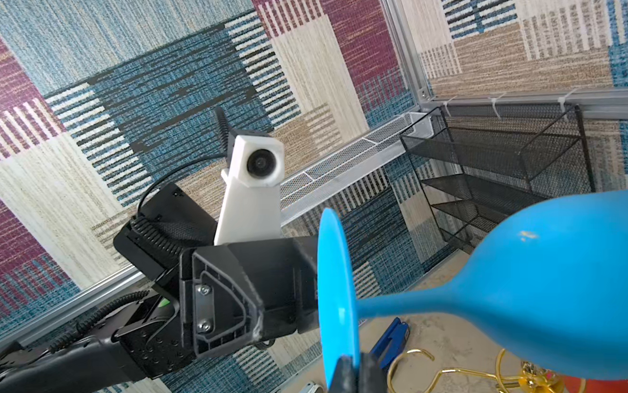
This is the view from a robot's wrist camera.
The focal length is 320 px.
more distant of pixel (262,239) / pixel (583,22) ... pixel (583,22)
pixel (194,297) depth (from camera) (millimeters) ... 215
true distance pixel (583,22) to pixel (297,19) (millimeters) ... 514
pixel (429,36) depth (from camera) (millimeters) ... 679
3D dist pixel (262,239) to pixel (429,36) (millimeters) ... 626
pixel (297,19) depth estimate (millimeters) ... 689
